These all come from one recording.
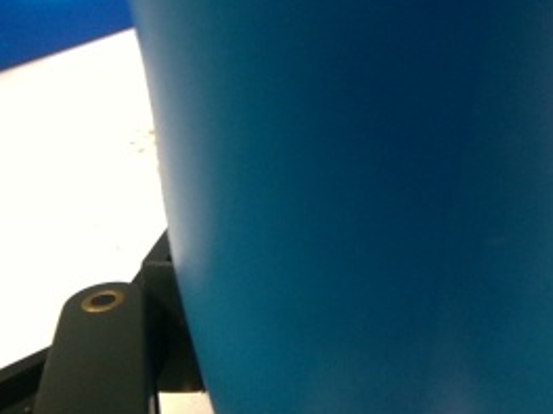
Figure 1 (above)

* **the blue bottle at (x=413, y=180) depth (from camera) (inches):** 1.7
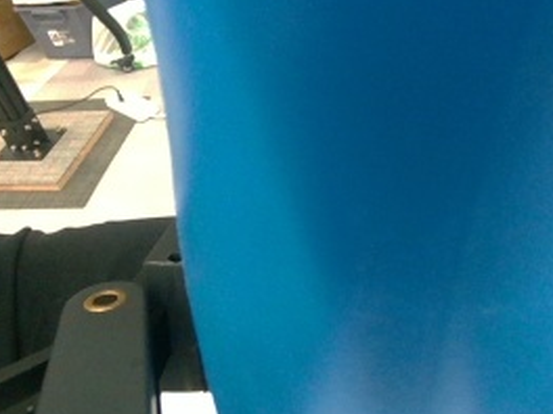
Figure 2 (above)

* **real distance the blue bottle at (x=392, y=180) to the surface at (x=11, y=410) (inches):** 2.7
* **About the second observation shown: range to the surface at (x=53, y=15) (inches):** 85.6
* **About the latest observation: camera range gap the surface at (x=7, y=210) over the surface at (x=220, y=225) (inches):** 55.2
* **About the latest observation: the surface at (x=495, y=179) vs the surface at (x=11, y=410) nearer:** surface at (x=495, y=179)
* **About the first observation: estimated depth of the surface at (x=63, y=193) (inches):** 9.4
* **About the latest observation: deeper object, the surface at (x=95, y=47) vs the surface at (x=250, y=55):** surface at (x=95, y=47)
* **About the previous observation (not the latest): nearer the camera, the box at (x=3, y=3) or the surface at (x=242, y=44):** surface at (x=242, y=44)
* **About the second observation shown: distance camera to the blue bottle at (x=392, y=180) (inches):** 1.7
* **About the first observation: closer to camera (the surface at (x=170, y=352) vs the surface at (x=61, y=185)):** surface at (x=170, y=352)
